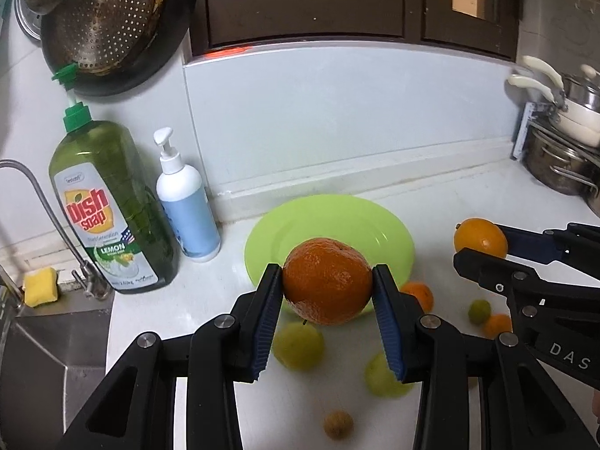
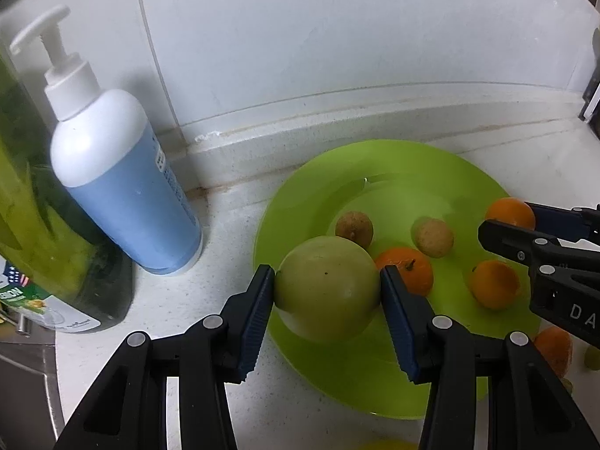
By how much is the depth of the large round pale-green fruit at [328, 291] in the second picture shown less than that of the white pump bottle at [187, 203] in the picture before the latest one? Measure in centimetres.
19.0

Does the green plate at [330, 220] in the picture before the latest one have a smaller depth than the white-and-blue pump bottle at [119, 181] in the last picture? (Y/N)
N

